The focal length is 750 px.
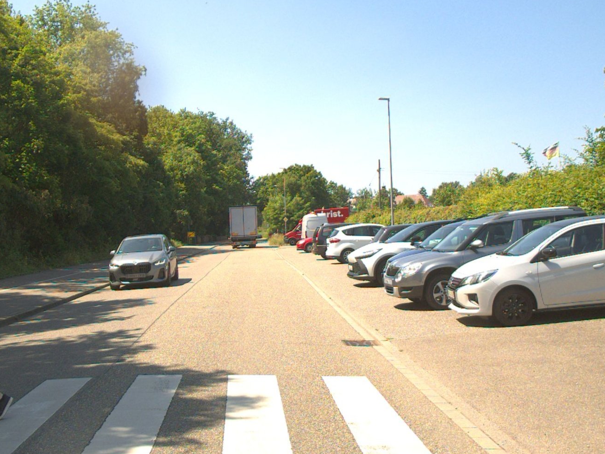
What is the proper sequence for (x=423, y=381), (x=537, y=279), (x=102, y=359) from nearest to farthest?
(x=423, y=381) < (x=102, y=359) < (x=537, y=279)

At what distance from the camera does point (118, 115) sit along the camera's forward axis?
6161 cm

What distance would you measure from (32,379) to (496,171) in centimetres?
2387

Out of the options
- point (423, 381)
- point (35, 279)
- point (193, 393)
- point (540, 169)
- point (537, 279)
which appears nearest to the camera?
point (193, 393)

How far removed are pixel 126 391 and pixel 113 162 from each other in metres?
44.2

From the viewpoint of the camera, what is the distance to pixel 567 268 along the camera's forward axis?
455 inches

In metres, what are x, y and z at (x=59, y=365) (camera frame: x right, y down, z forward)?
(-3.00, 1.64, 9.06)

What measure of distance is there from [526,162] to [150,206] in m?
43.8

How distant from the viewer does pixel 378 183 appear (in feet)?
262

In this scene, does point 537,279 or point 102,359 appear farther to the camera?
point 537,279

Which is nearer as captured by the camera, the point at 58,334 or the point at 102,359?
the point at 102,359

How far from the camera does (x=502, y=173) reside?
29.4 metres

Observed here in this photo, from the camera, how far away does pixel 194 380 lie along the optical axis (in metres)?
7.90

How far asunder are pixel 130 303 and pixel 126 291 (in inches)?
164

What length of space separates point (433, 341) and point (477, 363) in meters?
1.86

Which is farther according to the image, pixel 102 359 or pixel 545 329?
pixel 545 329

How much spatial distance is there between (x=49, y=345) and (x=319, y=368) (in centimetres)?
455

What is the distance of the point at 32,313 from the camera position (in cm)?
1599

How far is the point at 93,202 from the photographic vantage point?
46.7 metres

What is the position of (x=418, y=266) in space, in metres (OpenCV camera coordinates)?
(2.18, 0.70, 14.26)

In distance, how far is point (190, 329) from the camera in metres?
12.1

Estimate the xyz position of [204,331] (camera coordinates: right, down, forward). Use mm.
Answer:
(-1560, 1584, 11838)

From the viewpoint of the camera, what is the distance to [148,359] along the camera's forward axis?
9.19 metres
